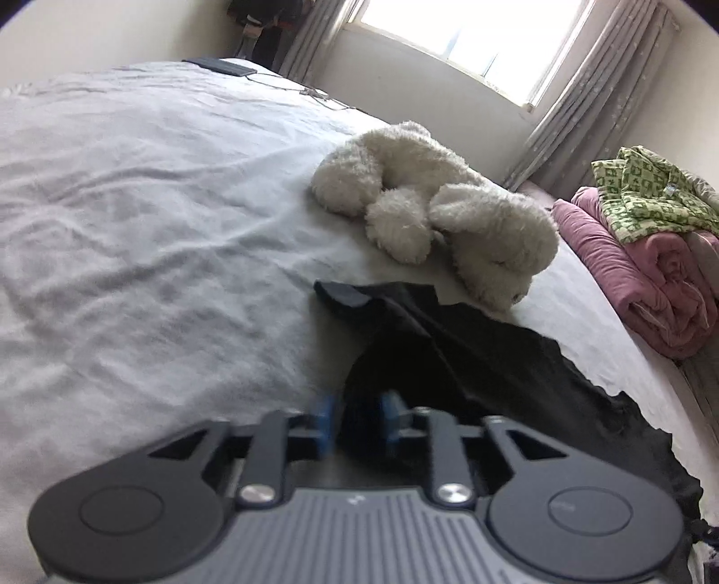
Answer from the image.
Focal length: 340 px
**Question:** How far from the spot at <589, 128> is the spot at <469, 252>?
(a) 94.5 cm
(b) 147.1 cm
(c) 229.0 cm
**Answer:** c

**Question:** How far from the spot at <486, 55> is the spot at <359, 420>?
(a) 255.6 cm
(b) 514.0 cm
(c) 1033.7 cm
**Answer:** a

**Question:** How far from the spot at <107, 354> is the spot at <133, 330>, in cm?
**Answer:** 2.0 cm

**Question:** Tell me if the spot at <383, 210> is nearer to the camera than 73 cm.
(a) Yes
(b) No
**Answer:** a

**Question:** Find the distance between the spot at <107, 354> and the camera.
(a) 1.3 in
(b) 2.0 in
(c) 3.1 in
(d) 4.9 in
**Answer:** d

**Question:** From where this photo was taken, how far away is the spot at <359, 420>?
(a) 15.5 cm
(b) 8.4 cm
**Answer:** a

